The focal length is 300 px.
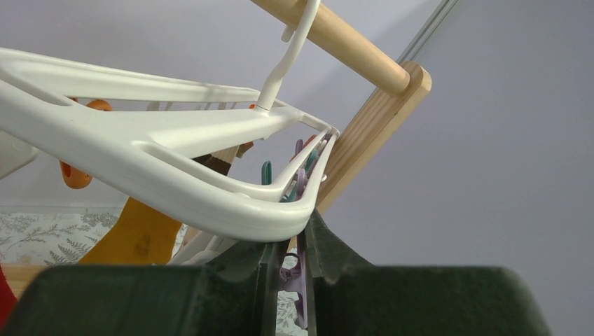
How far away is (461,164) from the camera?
29.16 inches

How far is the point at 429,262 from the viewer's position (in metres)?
0.77

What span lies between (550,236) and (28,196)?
1.06 meters

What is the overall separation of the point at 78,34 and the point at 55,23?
0.100 ft

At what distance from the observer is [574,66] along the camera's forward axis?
61.1 centimetres

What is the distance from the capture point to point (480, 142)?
716 mm

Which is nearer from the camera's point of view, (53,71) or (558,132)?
(53,71)

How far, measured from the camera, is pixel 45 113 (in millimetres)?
84

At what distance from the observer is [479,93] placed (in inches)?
28.71

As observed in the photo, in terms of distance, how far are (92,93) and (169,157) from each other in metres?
0.10

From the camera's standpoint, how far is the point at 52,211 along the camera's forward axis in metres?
0.61

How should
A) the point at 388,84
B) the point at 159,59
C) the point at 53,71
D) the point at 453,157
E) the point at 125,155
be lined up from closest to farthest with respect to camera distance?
the point at 125,155 → the point at 53,71 → the point at 388,84 → the point at 159,59 → the point at 453,157

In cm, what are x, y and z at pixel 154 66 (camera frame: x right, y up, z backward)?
(-27.4, 19.9, -56.9)

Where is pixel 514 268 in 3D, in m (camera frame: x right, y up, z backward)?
(0.471, -0.212, -0.649)

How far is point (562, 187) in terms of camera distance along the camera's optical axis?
0.61 meters

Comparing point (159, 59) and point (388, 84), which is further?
point (159, 59)

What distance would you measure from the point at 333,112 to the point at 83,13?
23.43 inches

